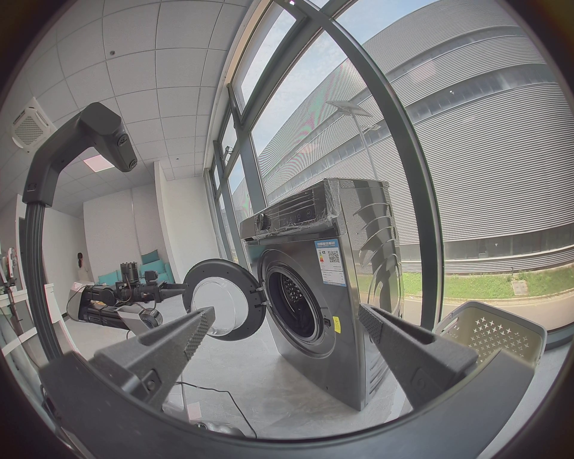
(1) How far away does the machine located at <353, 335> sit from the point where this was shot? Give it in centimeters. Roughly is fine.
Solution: That's 32 centimeters.
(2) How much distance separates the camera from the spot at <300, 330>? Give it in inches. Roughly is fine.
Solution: Looks like 23 inches.
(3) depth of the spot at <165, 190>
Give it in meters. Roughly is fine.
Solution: Depth: 3.37 meters.
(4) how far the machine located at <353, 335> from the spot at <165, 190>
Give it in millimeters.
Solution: ~4693 millimeters
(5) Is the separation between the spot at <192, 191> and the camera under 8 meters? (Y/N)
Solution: Y
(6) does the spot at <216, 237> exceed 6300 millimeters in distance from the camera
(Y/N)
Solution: N
